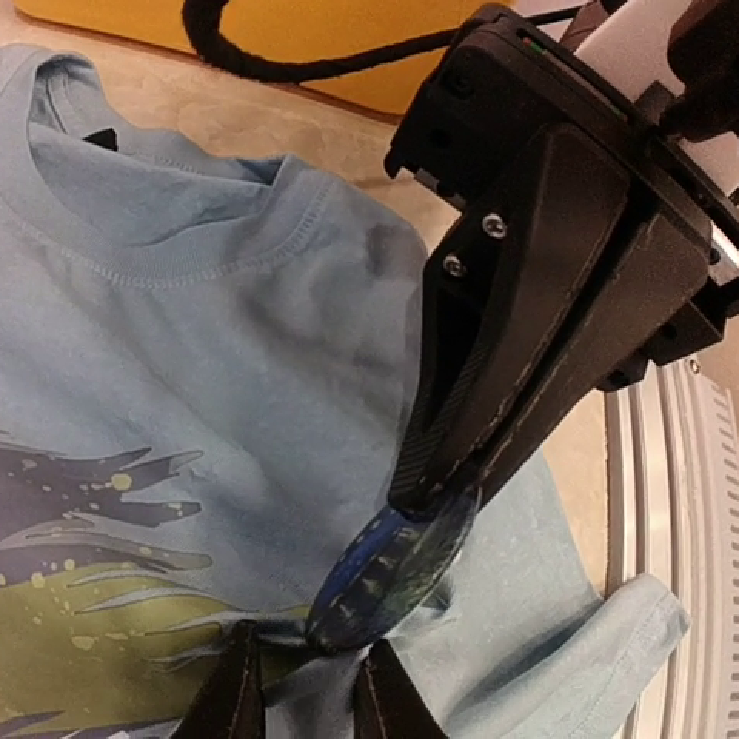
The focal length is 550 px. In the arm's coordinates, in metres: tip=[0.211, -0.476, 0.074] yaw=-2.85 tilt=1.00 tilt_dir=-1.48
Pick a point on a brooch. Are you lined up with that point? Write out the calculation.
Brooch: pixel (390, 575)
Going straight down, the gripper lands at: (305, 639)
Error right in the image ≈ 0.011 m
Error up in the image ≈ 0.011 m
Image right, in the arm's axes = (cos(yaw), sin(yaw)) = (cos(-2.85), sin(-2.85)) = (-0.958, -0.287)
Image up, in the arm's axes = (-sin(yaw), cos(yaw)) = (0.287, -0.958)
Move = error right × image right + error up × image up = 0.011 × (-0.958, -0.287) + 0.011 × (0.287, -0.958) = (-0.007, -0.014) m
Goal = tip + move = (0.211, -0.476) + (-0.007, -0.014) = (0.204, -0.490) m
Length of the move = √((-0.007)² + (-0.014)²) = 0.016 m
Lined up (within 0.02 m)? 0.016 < 0.02, so yes
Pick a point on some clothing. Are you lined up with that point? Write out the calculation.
Clothing: pixel (191, 354)
Going straight down, the gripper lands at: (305, 639)
Error right in the image ≈ -0.020 m
Error up in the image ≈ 0.094 m
Image right, in the arm's axes = (cos(yaw), sin(yaw)) = (cos(-2.85), sin(-2.85)) = (-0.958, -0.287)
Image up, in the arm's axes = (-sin(yaw), cos(yaw)) = (0.287, -0.958)
Move = error right × image right + error up × image up = -0.020 × (-0.958, -0.287) + 0.094 × (0.287, -0.958) = (0.046, -0.084) m
Goal = tip + move = (0.211, -0.476) + (0.046, -0.084) = (0.257, -0.560) m
Length of the move = √(0.046² + (-0.084)²) = 0.096 m
Lined up (within 0.02 m)? 0.096 ≥ 0.02, so no
